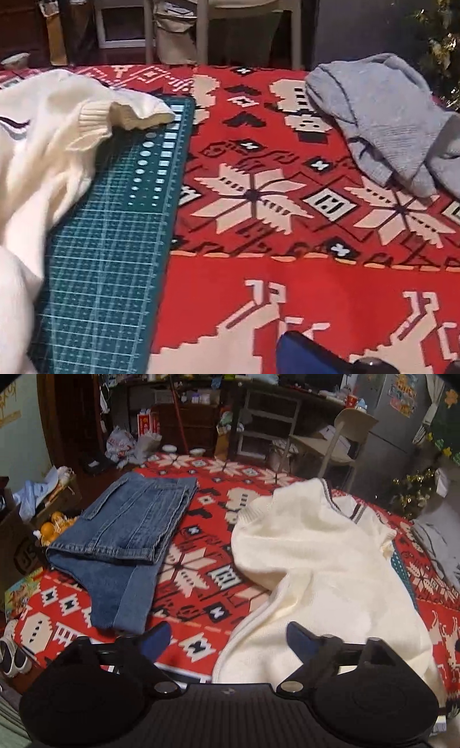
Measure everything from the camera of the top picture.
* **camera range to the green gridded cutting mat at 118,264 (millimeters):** 286
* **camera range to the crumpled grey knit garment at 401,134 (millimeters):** 378
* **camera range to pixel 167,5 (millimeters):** 1727
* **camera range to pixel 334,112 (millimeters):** 441
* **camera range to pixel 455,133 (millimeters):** 399
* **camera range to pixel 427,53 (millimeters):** 1383
